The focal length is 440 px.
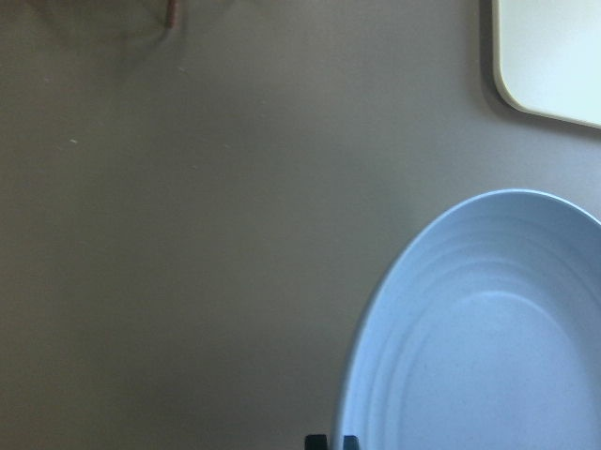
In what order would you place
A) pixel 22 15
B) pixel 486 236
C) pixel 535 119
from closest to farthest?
pixel 486 236 < pixel 22 15 < pixel 535 119

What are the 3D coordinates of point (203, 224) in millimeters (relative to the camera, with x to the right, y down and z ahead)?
(-62, -2, 278)

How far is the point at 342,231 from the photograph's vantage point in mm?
312

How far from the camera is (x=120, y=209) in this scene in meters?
0.262

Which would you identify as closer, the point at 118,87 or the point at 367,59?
the point at 118,87

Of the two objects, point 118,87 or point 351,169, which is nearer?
point 118,87

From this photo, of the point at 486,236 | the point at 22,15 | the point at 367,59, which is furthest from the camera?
the point at 367,59

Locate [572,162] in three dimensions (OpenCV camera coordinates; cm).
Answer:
(25.1, -6.0, 40.3)

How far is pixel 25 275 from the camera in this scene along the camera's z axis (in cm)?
24.1

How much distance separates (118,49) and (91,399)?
0.210 m

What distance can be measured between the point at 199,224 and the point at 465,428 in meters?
0.186

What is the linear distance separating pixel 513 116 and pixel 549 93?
0.169 feet

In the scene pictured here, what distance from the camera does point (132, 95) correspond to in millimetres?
271

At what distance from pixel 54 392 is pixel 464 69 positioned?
0.375 m

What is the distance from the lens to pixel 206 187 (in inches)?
11.08

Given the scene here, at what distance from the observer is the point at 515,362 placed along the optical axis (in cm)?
21.9

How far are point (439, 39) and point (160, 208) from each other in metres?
0.263

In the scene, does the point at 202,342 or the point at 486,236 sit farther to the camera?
the point at 202,342

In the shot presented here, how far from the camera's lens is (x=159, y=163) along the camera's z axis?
273 millimetres

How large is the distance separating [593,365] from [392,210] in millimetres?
156

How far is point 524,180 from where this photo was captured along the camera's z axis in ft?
1.245

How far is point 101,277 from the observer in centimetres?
25.4

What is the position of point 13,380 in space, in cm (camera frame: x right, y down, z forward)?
(-15.5, 8.2, 23.4)
